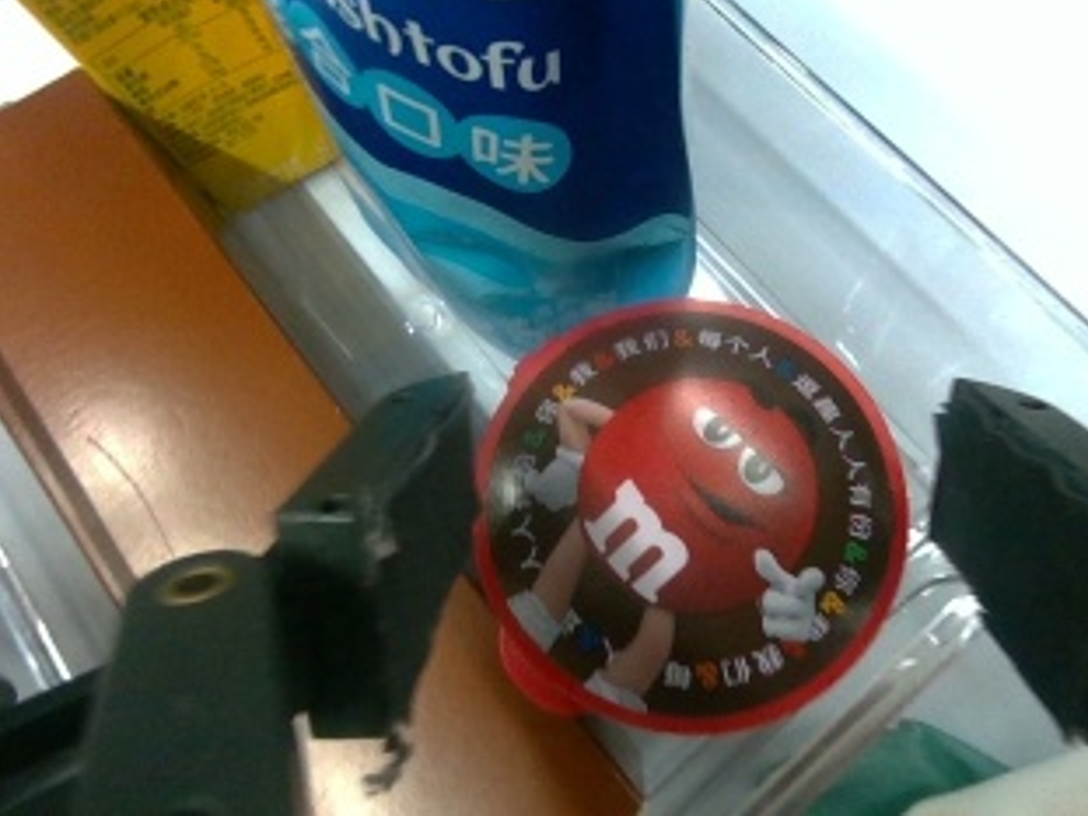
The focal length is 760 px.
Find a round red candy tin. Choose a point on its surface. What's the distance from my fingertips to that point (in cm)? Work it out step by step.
Where the fingertips would meet: pixel (688, 439), depth ~ 11.2 cm
Round red candy tin: pixel (694, 527), depth ~ 10.6 cm
Ahead = object depth - fingertip depth = 10.6 - 11.2 = -0.6 cm
Right of the fingertips ~ 0.0 cm
Down from the fingertips ~ 1.2 cm
Total distance = sqrt(ahead**2 + right**2 + down**2) = sqrt((-0.6)**2 + 0.0**2 + 1.2**2) = 1.3 cm
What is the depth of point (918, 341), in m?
0.20
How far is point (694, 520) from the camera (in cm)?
10.6
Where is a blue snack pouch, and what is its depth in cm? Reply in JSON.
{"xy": [491, 78], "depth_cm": 8.8}
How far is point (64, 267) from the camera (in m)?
0.14
